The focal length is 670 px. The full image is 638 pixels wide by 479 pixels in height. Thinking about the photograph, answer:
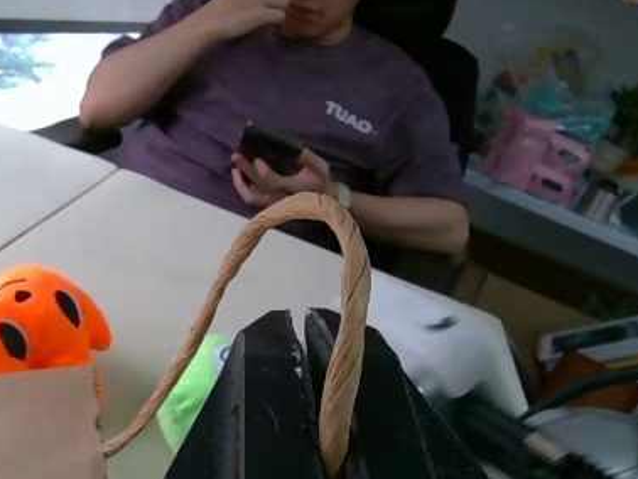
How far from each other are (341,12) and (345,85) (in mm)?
103

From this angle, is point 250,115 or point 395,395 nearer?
point 395,395

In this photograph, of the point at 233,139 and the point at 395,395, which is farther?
the point at 233,139

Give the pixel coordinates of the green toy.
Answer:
[198,393]

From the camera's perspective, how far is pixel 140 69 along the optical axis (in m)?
0.96

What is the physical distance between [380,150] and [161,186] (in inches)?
18.01

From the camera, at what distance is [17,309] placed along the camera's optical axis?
0.983 ft

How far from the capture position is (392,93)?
104.4cm

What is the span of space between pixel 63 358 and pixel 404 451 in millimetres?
276

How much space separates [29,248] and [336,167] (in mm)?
626

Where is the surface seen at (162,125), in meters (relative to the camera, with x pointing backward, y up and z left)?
(-1.003, 0.172, 0.236)

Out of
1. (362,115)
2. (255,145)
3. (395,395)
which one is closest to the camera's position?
(395,395)

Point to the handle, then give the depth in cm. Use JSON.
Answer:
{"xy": [351, 316], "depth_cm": 7.3}

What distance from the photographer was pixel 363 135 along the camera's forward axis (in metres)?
1.02

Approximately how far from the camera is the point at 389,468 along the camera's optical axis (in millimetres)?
62

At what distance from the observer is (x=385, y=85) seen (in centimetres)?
104.2

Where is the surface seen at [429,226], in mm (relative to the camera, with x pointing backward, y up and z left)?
(-995, 17, -156)

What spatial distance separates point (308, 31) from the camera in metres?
0.97

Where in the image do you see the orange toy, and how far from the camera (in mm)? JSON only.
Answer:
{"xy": [21, 321], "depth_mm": 298}

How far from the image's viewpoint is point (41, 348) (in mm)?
299
